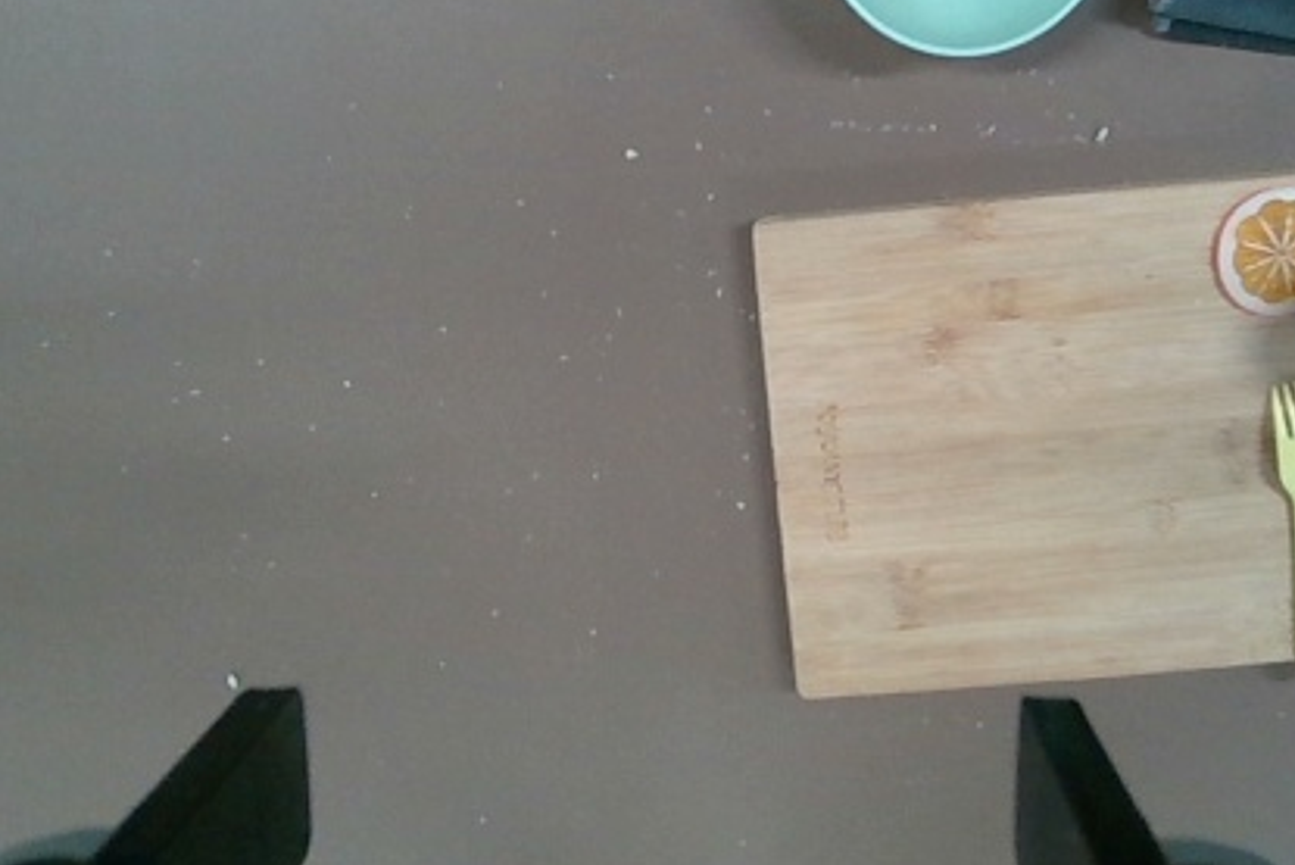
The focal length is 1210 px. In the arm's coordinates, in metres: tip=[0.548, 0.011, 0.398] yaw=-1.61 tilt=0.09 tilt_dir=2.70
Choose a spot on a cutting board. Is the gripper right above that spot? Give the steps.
Cutting board: pixel (1028, 482)
Spot straight below the gripper: (749, 251)
Error right in the picture ≈ 0.128 m
Error up in the picture ≈ -0.109 m
Picture right, in the arm's axes = (cos(yaw), sin(yaw)) = (cos(-1.61), sin(-1.61)) = (-0.039, -0.999)
Picture up, in the arm's axes = (-sin(yaw), cos(yaw)) = (0.999, -0.039)
Move = error right * picture right + error up * picture up = 0.128 * (-0.039, -0.999) + (-0.109) * (0.999, -0.039) = (-0.114, -0.124) m
Target = tip + move = (0.548, 0.011) + (-0.114, -0.124) = (0.434, -0.113) m
Distance to move = sqrt((-0.114)^2 + (-0.124)^2) = 0.168 m
Lined up (within 0.02 m)? 0.168 >= 0.02, so no
